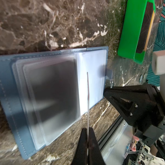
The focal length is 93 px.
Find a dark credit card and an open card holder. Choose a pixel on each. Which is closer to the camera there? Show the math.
Dark credit card: at (88, 93), depth ≈ 15.4 cm
Open card holder: at (4, 85), depth ≈ 7.2 cm
Comparison: 7.2 < 15.4
Answer: open card holder
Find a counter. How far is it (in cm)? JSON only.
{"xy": [29, 28], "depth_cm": 8.1}
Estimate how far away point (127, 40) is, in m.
0.196
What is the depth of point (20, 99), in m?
0.082
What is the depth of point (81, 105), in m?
0.149
